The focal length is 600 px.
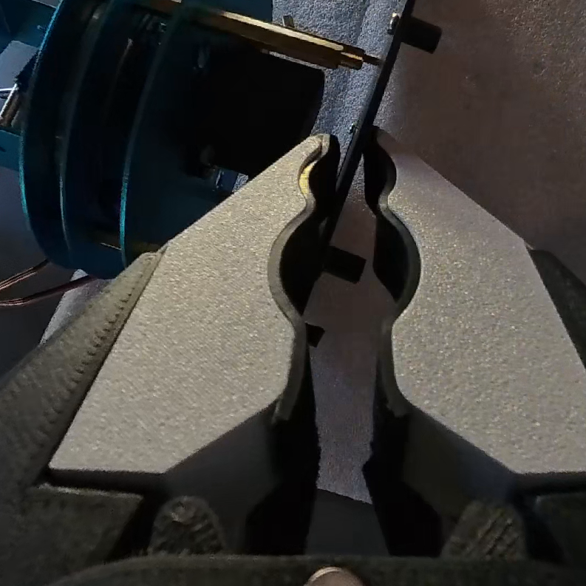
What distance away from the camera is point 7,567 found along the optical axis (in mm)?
65

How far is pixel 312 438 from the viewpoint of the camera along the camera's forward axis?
0.240 metres

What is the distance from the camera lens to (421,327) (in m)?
0.082

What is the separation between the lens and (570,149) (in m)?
0.247

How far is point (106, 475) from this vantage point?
0.071 meters

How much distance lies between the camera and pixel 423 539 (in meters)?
0.223
